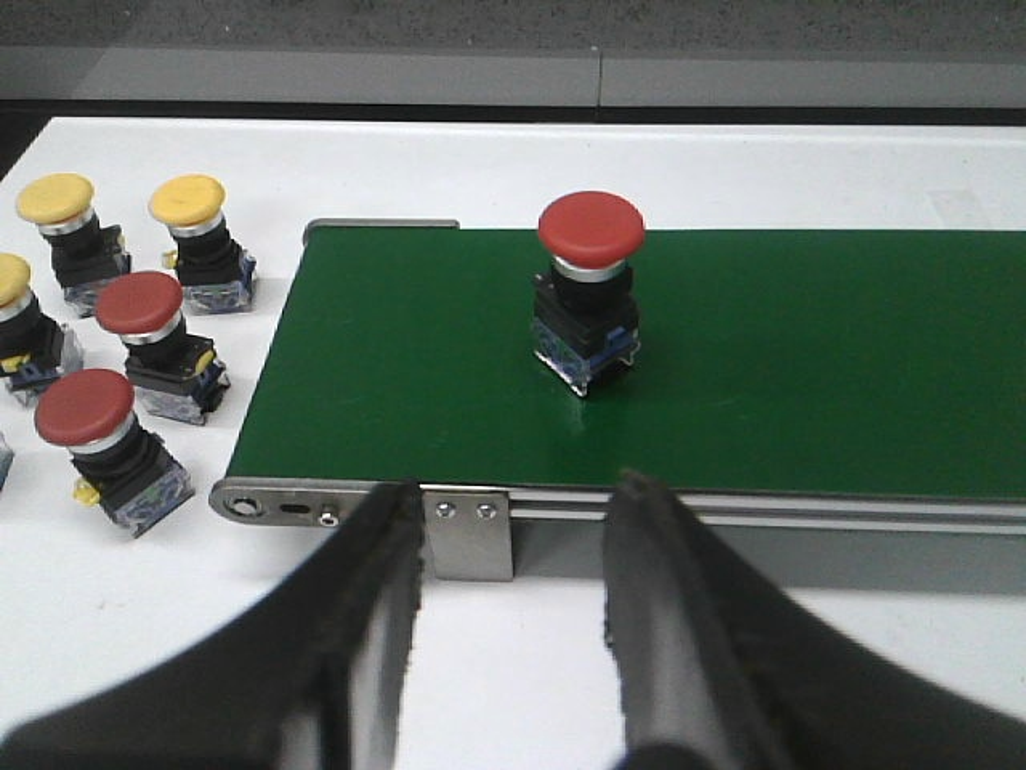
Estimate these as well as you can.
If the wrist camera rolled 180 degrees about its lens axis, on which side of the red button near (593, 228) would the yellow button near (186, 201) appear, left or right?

right

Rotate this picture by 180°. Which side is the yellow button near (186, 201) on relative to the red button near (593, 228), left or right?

right

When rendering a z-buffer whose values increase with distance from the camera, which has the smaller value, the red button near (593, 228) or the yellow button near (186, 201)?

the red button

